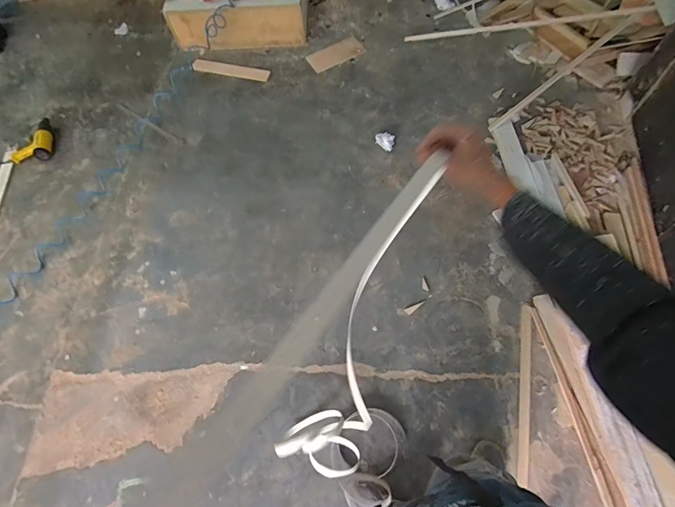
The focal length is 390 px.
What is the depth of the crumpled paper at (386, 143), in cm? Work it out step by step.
Edges: (375, 141), (395, 141)
True size ≈ 9.2 cm
Size in the image = 395 − 375 = 20 px
Depth = focal length × true size ÷ size in the image = 390 × 9.2 ÷ 20 = 179.4 cm
